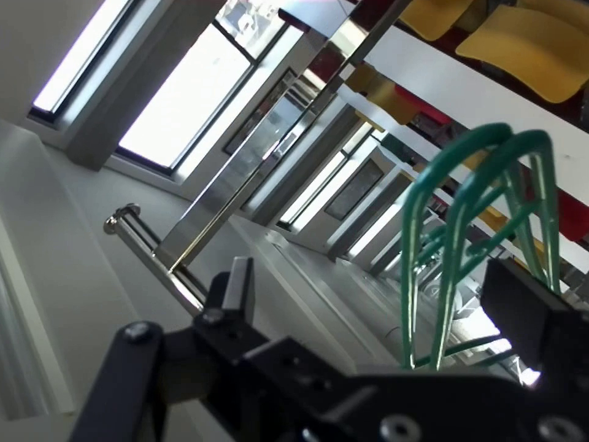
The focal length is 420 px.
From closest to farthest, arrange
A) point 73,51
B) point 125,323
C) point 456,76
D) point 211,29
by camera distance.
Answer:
1. point 125,323
2. point 456,76
3. point 73,51
4. point 211,29

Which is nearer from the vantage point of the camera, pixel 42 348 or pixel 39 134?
pixel 42 348

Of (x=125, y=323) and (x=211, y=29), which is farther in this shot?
(x=211, y=29)

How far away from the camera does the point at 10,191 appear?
1811 mm

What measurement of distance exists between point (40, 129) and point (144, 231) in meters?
3.87

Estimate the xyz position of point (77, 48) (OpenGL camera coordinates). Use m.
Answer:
(-1.851, 1.470, -3.533)

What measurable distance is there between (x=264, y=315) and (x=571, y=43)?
3074 mm

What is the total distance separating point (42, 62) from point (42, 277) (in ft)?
7.86

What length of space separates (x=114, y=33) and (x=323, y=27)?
1.92 metres

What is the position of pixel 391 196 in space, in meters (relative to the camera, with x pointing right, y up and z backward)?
(1.742, 0.449, -7.639)

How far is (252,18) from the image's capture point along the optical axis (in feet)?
14.23

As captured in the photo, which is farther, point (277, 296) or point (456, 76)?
point (277, 296)

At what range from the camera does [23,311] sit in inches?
52.53

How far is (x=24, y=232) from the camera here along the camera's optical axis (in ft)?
5.44

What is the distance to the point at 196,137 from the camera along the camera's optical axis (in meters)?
4.86

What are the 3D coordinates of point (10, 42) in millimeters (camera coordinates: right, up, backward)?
(-2047, 1288, -2967)

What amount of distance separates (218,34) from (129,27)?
970 mm

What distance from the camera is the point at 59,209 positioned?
1973 millimetres

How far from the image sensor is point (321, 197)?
7.17m

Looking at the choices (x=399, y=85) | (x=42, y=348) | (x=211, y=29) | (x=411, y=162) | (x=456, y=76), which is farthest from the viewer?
(x=411, y=162)

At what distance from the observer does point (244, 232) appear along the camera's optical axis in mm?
4160

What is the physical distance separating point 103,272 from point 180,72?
118.48 inches

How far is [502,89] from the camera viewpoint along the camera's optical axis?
174.0 centimetres
